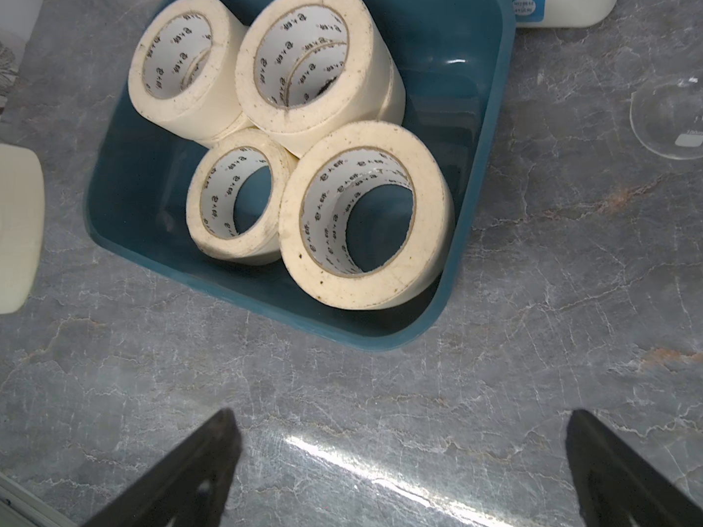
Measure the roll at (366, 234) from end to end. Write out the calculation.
True span ≈ 11.3 cm
Edge pixels: (366, 121), (366, 309)
Apparent span = 309 − 121 = 188 px
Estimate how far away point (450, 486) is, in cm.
23.4
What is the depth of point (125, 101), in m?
0.32
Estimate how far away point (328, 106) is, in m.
0.23
